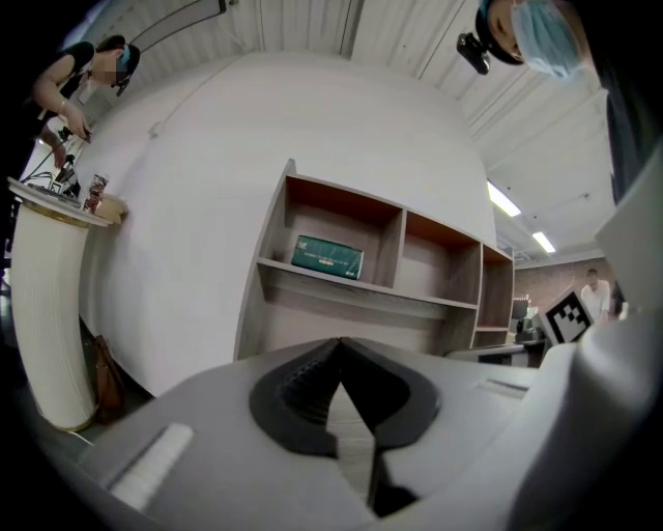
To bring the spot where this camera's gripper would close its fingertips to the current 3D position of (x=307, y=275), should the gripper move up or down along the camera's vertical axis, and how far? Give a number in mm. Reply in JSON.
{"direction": "up", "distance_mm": 28}

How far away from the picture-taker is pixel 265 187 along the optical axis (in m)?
0.46

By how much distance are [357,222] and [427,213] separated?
0.952ft

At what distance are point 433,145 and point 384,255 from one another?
71.0cm

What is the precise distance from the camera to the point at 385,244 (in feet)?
1.40

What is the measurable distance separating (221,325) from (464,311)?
2.488ft

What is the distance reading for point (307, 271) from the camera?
1.037 feet

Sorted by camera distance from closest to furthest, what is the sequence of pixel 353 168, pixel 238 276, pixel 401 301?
1. pixel 238 276
2. pixel 401 301
3. pixel 353 168

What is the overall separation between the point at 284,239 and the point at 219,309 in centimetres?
29.1

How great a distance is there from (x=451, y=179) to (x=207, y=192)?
1018mm

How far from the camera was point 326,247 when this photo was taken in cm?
35.9

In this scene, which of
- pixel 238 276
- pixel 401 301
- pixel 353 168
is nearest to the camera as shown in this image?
pixel 238 276

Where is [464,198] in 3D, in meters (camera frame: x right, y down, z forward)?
(0.620, -0.305, 0.576)

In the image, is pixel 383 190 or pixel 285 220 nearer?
pixel 285 220

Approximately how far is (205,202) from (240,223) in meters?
0.18

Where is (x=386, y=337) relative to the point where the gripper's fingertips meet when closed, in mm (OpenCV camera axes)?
(159, 178, 334)

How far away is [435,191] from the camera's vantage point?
1.809 ft

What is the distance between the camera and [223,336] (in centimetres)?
38.5

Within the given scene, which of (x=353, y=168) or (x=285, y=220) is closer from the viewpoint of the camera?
(x=285, y=220)

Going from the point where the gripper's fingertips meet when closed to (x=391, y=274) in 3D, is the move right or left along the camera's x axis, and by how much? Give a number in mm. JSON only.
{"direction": "right", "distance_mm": 130}

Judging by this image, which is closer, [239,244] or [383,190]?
[239,244]

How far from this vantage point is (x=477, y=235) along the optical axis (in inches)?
21.92

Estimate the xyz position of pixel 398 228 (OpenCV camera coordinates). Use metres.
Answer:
(0.164, -0.087, 0.371)

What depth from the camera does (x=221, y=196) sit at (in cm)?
43.9

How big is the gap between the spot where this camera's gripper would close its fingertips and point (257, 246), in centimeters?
27.2

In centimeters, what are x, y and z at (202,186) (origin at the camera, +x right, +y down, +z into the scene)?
(-47.5, -28.1, 43.4)

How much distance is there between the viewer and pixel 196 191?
430mm
